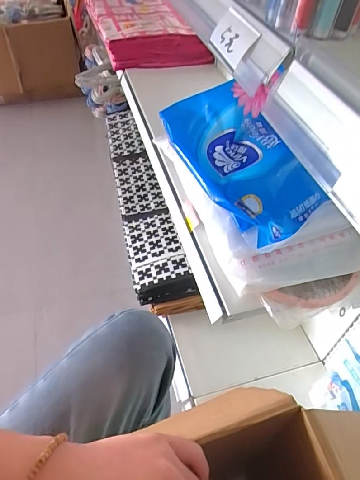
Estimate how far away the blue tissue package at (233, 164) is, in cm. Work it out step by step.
Edges: (187, 97), (295, 233)
Real size: about 30.0 cm
Apparent size = sqrt((295 - 187)^2 + (233 - 97)^2) = 174 px
Focal length: about 360 px
Distance from the camera = focal length * real size / apparent size = 360 * 30.0 / 174 = 62.1 cm
